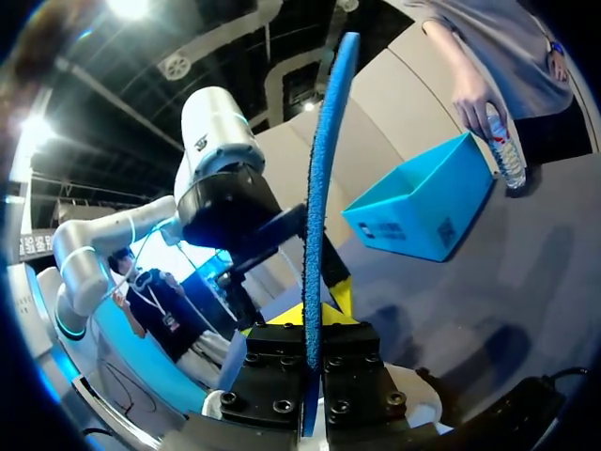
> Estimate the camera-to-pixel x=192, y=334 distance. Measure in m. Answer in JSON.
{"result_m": 1.01}
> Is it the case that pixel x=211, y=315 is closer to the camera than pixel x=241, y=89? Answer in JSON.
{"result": true}
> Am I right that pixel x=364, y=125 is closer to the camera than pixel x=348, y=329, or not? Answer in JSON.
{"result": false}
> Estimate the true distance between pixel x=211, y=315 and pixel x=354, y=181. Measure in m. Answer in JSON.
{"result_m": 2.05}
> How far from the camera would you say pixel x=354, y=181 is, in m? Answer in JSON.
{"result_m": 2.01}
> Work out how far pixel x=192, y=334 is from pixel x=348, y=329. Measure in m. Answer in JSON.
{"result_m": 1.40}
